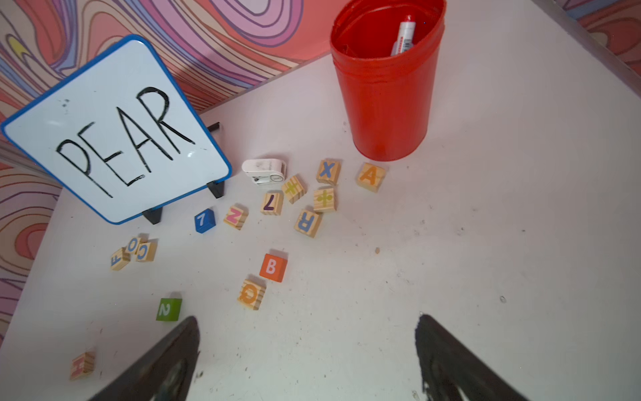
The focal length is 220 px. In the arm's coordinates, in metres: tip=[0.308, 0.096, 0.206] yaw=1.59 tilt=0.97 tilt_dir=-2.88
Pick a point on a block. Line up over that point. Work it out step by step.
Block: pixel (252, 293)
Spot straight below the gripper: (366, 325)
Error right in the picture ≈ -0.149 m
Error up in the picture ≈ 0.035 m
Picture right, in the arm's axes = (cos(yaw), sin(yaw)) = (cos(1.59), sin(1.59)) = (-0.019, 1.000)
Picture up, in the arm's axes = (-sin(yaw), cos(yaw)) = (-1.000, -0.019)
Move = error right × picture right + error up × picture up = -0.149 × (-0.019, 1.000) + 0.035 × (-1.000, -0.019) = (-0.032, -0.150) m
Target = tip + move = (0.308, 0.096) + (-0.032, -0.150) = (0.276, -0.054) m
Distance to move = √((-0.032)² + (-0.150)²) = 0.153 m
Already lined up (within 0.02 m)? 0.153 ≥ 0.02, so no
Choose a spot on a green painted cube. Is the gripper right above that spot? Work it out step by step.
Green painted cube: pixel (170, 304)
Spot straight below the gripper: (366, 325)
Error right in the picture ≈ -0.296 m
Error up in the picture ≈ 0.023 m
Picture right, in the arm's axes = (cos(yaw), sin(yaw)) = (cos(1.59), sin(1.59)) = (-0.019, 1.000)
Picture up, in the arm's axes = (-sin(yaw), cos(yaw)) = (-1.000, -0.019)
Move = error right × picture right + error up × picture up = -0.296 × (-0.019, 1.000) + 0.023 × (-1.000, -0.019) = (-0.017, -0.296) m
Target = tip + move = (0.308, 0.096) + (-0.017, -0.296) = (0.291, -0.200) m
Distance to move = √((-0.017)² + (-0.296)²) = 0.296 m
Lined up (within 0.02 m)? 0.296 ≥ 0.02, so no
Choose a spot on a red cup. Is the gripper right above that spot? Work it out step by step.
Red cup: pixel (386, 85)
Spot straight below the gripper: (366, 325)
Error right in the picture ≈ 0.055 m
Error up in the picture ≈ 0.197 m
Picture right, in the arm's axes = (cos(yaw), sin(yaw)) = (cos(1.59), sin(1.59)) = (-0.019, 1.000)
Picture up, in the arm's axes = (-sin(yaw), cos(yaw)) = (-1.000, -0.019)
Move = error right × picture right + error up × picture up = 0.055 × (-0.019, 1.000) + 0.197 × (-1.000, -0.019) = (-0.198, 0.051) m
Target = tip + move = (0.308, 0.096) + (-0.198, 0.051) = (0.110, 0.147) m
Distance to move = √((-0.198)² + 0.051²) = 0.204 m
Lined up (within 0.02 m)? 0.204 ≥ 0.02, so no
